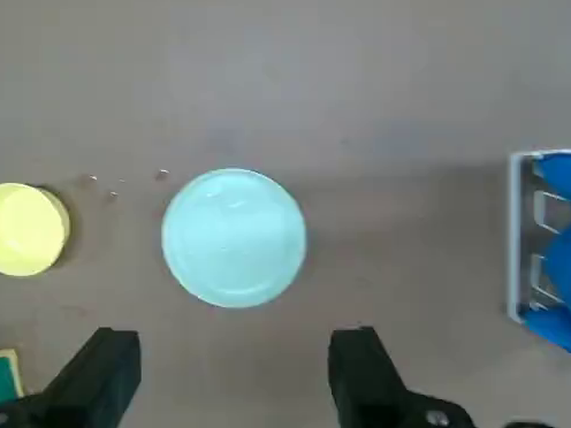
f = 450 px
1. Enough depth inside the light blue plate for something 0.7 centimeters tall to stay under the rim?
Yes
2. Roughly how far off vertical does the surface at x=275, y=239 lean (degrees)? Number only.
85
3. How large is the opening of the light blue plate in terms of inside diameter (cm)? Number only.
17.3
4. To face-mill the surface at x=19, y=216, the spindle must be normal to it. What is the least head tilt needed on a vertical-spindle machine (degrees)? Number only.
4
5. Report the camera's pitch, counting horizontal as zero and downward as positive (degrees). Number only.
79
